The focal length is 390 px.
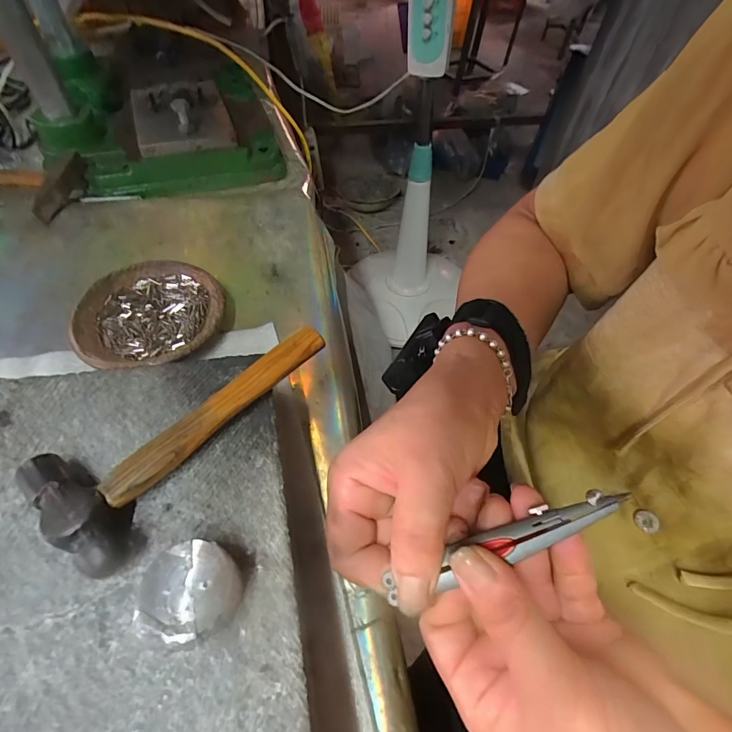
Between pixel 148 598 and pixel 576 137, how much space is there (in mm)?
1053

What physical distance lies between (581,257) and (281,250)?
10.16 inches

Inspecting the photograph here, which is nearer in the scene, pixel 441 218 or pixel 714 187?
pixel 714 187

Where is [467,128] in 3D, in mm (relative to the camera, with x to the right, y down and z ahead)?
(367, -862, 1431)

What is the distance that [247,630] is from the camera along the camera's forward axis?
161 millimetres

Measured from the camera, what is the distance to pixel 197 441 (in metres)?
0.192

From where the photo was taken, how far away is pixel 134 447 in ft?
0.659

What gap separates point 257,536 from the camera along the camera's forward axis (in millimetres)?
181

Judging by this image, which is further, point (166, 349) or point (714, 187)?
point (166, 349)

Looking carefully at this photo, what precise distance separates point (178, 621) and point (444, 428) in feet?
0.416

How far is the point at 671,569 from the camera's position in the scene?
8.65 inches

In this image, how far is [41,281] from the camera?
0.348 meters

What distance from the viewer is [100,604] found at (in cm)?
16.2

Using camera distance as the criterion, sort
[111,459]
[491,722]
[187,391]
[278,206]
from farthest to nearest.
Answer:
[278,206]
[187,391]
[111,459]
[491,722]

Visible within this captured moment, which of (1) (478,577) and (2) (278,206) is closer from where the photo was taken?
(1) (478,577)

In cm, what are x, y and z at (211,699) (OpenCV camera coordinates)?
(-5.8, 12.5, 14.8)

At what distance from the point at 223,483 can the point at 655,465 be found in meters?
0.244

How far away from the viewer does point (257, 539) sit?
180mm

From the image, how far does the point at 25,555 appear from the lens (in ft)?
0.560

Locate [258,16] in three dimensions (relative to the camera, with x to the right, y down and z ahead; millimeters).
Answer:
(-413, -1338, 1508)

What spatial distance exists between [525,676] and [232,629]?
112mm

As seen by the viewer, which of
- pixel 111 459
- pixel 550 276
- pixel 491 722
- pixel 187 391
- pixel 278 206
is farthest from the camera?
pixel 278 206

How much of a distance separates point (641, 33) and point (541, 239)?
2.190 ft
